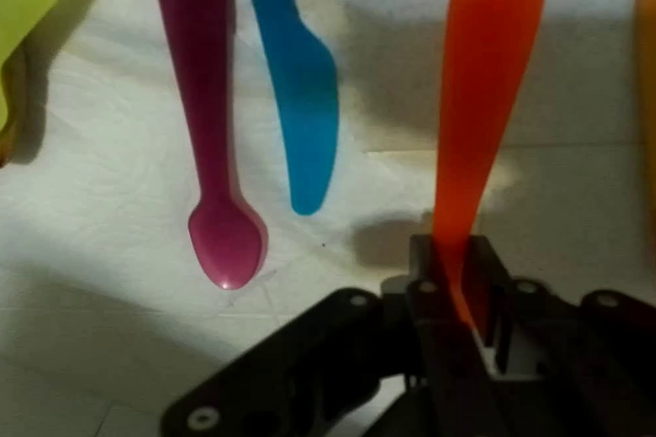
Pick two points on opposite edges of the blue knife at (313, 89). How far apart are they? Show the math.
Physical span ≈ 2.4 cm
Edges: (274, 97), (337, 85)
Span in the image = √((337 − 274)² + (97 − 85)²) = 64 px
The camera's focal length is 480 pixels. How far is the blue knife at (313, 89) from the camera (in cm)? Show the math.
Distance from the camera = focal length × physical span / span in the image = 480 × 2.4 / 64 = 18.0 cm
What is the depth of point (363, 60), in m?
0.16
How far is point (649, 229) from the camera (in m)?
0.19
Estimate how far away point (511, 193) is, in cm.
19.1
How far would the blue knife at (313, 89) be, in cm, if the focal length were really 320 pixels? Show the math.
Distance from the camera = focal length × physical span / span in the image = 320 × 2.4 / 64 = 12.0 cm
